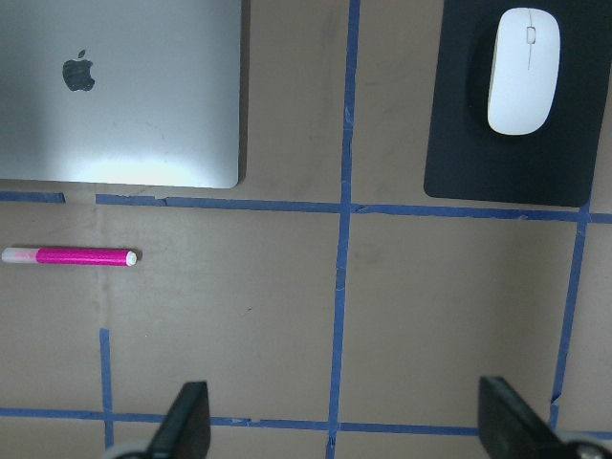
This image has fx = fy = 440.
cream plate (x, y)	No cream plate in view
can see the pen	Yep
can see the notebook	Yep
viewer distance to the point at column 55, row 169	43 cm
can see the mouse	Yep
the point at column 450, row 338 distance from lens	47 cm
